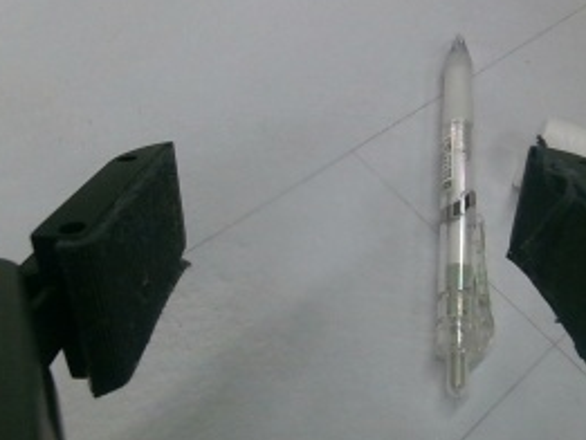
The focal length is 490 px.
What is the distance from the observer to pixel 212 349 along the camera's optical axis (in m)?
0.138

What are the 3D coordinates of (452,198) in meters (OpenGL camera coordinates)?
(0.055, 0.007, -0.166)

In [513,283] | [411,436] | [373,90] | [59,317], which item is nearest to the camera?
[59,317]

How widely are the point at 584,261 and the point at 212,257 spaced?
105 mm

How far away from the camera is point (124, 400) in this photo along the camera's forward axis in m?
0.130

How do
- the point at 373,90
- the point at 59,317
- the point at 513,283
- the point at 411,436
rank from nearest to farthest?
the point at 59,317 → the point at 411,436 → the point at 513,283 → the point at 373,90

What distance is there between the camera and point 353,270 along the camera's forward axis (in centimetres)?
15.1

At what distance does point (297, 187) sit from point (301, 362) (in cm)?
6.0

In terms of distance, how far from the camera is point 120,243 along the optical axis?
81 millimetres

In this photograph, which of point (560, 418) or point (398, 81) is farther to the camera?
point (398, 81)

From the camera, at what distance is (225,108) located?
18.6 cm

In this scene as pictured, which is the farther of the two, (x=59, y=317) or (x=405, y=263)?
(x=405, y=263)

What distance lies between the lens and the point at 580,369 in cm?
13.5

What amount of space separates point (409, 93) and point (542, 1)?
9.6 centimetres

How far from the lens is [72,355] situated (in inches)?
3.19

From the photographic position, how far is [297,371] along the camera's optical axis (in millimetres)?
134

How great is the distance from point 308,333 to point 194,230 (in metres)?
0.050

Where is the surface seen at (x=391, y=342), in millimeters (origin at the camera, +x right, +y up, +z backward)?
(29, -35, -139)

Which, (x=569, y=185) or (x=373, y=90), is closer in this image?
(x=569, y=185)

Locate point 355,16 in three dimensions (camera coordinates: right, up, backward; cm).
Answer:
(2.8, 9.1, -21.6)

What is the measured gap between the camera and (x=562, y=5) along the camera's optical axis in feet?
0.732

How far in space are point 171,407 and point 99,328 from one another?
0.060 m

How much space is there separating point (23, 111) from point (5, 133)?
0.038ft
